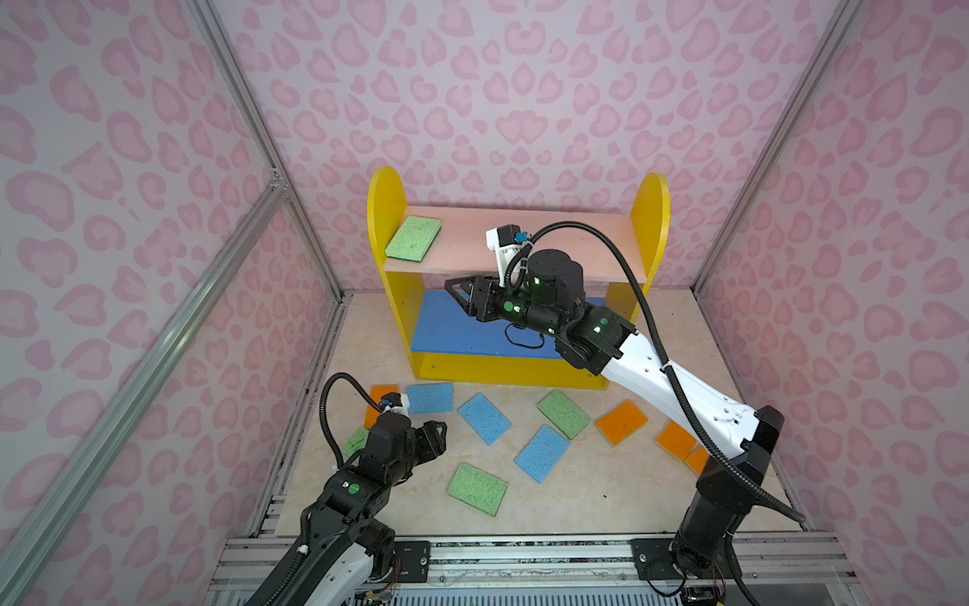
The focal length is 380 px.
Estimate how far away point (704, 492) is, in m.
0.495
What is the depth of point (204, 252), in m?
0.737
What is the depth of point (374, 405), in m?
0.699
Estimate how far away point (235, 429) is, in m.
0.818
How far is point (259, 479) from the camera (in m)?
0.884
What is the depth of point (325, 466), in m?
0.878
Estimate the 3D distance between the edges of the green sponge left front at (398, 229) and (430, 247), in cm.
8.2
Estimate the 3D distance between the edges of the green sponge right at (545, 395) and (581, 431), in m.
0.122
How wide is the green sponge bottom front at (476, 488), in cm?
7.4
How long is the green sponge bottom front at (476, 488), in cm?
12.2
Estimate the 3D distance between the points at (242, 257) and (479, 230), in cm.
53.7
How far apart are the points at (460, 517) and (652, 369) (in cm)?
56.1
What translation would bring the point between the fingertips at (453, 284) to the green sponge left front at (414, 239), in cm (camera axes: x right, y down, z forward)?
-8.6, -9.7, 9.0
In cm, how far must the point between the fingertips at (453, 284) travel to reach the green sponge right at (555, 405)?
46.8
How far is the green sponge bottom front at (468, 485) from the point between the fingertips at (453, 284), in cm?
46.3
